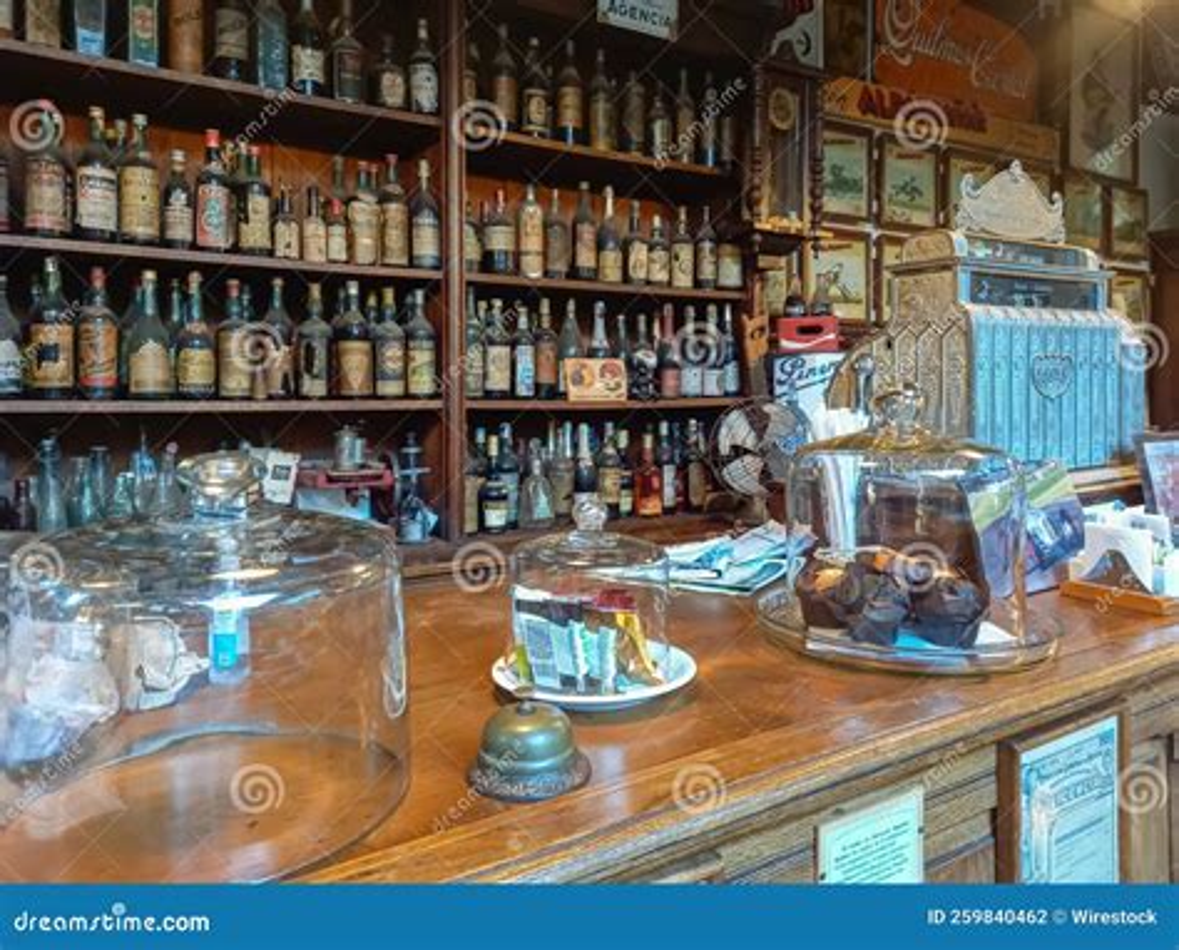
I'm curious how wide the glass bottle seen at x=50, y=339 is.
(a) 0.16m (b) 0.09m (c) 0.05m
b
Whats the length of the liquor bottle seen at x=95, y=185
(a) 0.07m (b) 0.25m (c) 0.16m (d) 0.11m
b
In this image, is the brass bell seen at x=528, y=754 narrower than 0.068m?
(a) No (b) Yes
a
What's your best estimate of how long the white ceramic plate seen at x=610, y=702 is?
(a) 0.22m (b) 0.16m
a
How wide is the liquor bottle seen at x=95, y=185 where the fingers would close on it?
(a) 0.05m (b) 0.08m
b
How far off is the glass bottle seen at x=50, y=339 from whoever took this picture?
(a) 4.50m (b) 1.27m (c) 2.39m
c
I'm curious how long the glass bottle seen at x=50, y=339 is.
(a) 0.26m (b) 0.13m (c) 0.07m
a
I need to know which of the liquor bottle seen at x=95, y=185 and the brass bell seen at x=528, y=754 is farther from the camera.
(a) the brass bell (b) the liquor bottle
b
